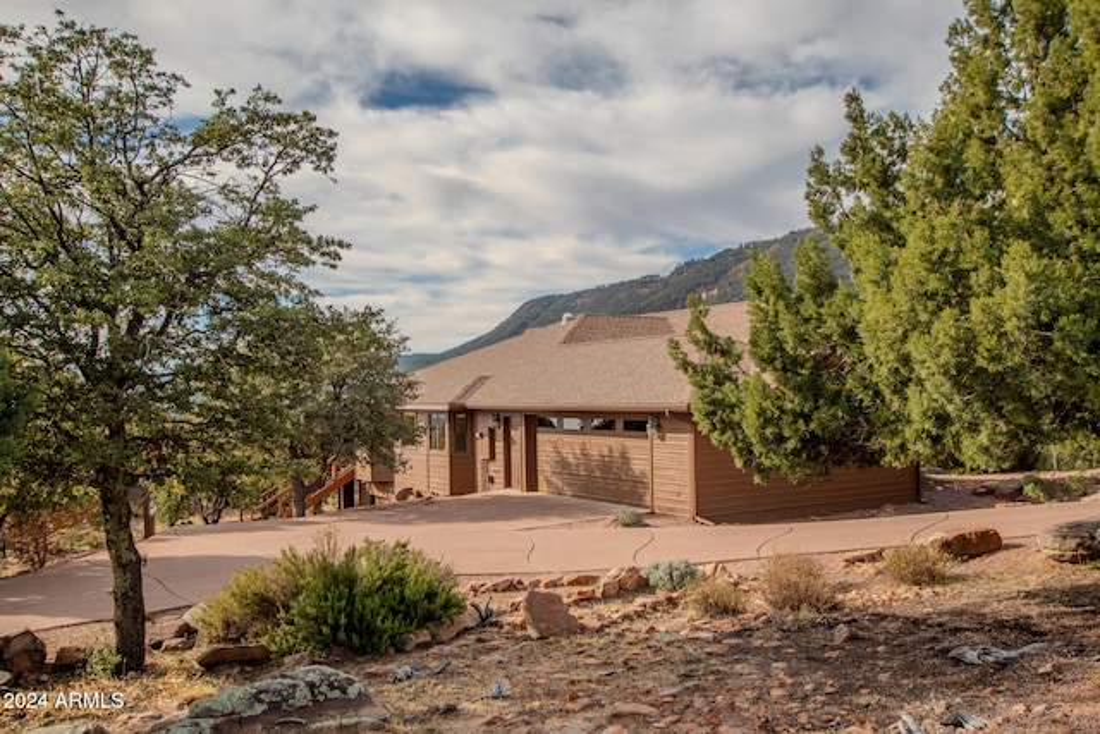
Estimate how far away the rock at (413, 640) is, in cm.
728.9
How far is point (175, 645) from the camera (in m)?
7.871
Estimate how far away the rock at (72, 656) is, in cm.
702.0
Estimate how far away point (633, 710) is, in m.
4.859
